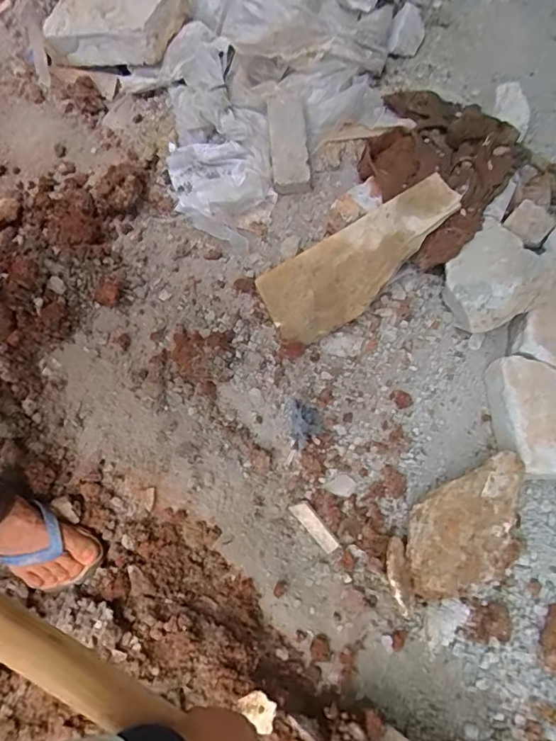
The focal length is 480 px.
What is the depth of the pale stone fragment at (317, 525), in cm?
76.5
